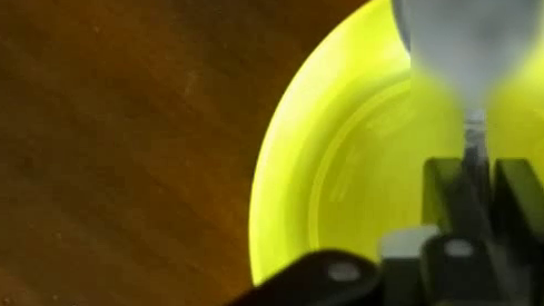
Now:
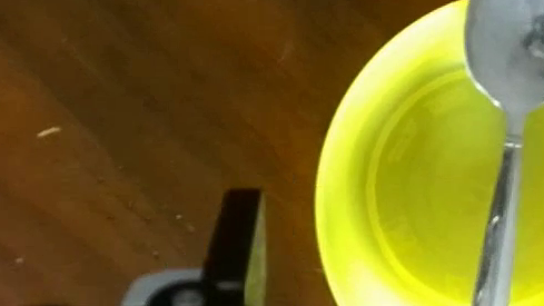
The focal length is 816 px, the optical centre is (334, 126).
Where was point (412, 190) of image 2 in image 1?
[365, 234]
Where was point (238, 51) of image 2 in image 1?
[130, 89]
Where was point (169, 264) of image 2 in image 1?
out of view
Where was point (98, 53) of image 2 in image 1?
out of view
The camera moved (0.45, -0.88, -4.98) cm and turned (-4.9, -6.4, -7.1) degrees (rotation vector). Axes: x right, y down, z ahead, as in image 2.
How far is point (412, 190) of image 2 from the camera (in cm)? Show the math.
In image 1: (365, 234)
Lens distortion: small
Corrected for the turn = (365, 234) rotated by (4.9, 6.4, 7.1) degrees = (447, 173)
Disparity in x = 447 - 412 = 35 px
Pixels from centre = 447 - 334 = 113 px
Depth = (focal length * move right - pixels from centre * move ahead) / disparity = (816 * 0.45 - 113 * (-4.98)) / 35 = (367.2 - (-562.74)) / 35 = 929.94 / 35 = 26.6 cm
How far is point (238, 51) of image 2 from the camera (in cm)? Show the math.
In image 1: (130, 89)
Lens distortion: small
Corrected for the turn = (130, 89) rotated by (4.9, 6.4, 7.1) degrees = (233, 1)
Disparity in y = 1 - 51 = -50 px
Pixels from centre = 1 - 126 = -125 px
Depth = (focal length * move down - pixels from centre * move ahead) / disparity = (816 * (-0.88) - (-125) * (-4.98)) / (-50) = (-718.08 - 622.5) / (-50) = -1340.58 / (-50) = 26.8 cm
